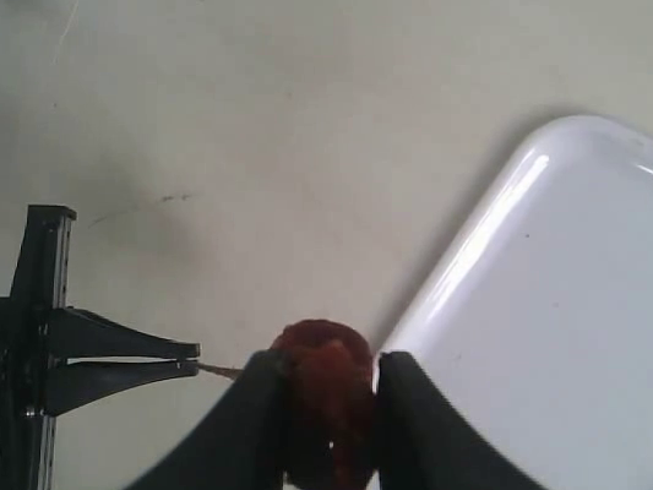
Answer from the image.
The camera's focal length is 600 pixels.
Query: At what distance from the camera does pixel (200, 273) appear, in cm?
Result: 45.6
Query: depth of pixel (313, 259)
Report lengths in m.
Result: 0.380
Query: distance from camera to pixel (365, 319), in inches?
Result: 13.5
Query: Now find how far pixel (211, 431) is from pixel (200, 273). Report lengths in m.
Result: 0.378
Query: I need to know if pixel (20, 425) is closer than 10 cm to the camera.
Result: no
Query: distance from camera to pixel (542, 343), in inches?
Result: 10.7
